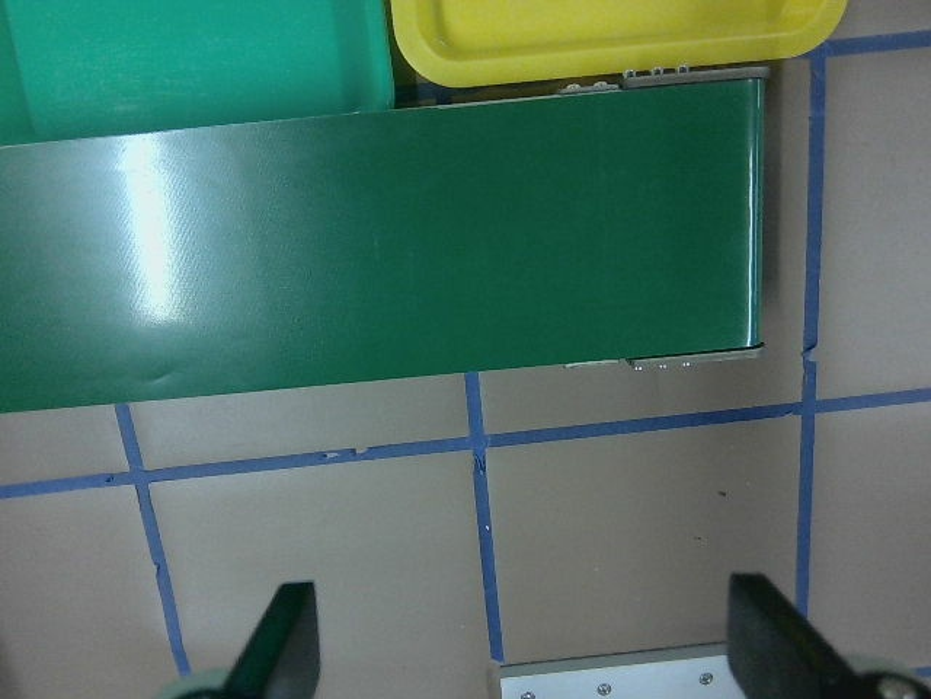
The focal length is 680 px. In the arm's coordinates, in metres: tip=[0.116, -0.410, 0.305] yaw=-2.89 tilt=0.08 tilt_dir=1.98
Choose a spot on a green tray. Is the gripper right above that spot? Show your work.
Green tray: pixel (89, 66)
Going straight down, the gripper lands at: (483, 368)
Offset right in the picture ~ -0.238 m
Offset up in the picture ~ 0.186 m
Picture right, in the arm's axes = (cos(yaw), sin(yaw)) = (cos(-2.89), sin(-2.89)) = (-0.969, -0.249)
Picture up, in the arm's axes = (-sin(yaw), cos(yaw)) = (0.249, -0.969)
Move = offset right * picture right + offset up * picture up = -0.238 * (-0.969, -0.249) + 0.186 * (0.249, -0.969) = (0.277, -0.121) m
New position = tip + move = (0.116, -0.410) + (0.277, -0.121) = (0.393, -0.531) m
Distance to move = sqrt(0.277**2 + (-0.121)**2) = 0.302 m
Lined up (within 0.02 m)? 0.302 >= 0.02, so no
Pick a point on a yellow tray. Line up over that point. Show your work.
Yellow tray: pixel (460, 42)
Going straight down, the gripper lands at: (483, 368)
Offset right in the picture ~ -0.009 m
Offset up in the picture ~ 0.193 m
Picture right, in the arm's axes = (cos(yaw), sin(yaw)) = (cos(-2.89), sin(-2.89)) = (-0.969, -0.249)
Picture up, in the arm's axes = (-sin(yaw), cos(yaw)) = (0.249, -0.969)
Move = offset right * picture right + offset up * picture up = -0.009 * (-0.969, -0.249) + 0.193 * (0.249, -0.969) = (0.057, -0.185) m
New position = tip + move = (0.116, -0.410) + (0.057, -0.185) = (0.173, -0.595) m
Distance to move = sqrt(0.057**2 + (-0.185)**2) = 0.194 m
Lined up already (within 0.02 m)? 0.194 >= 0.02, so no
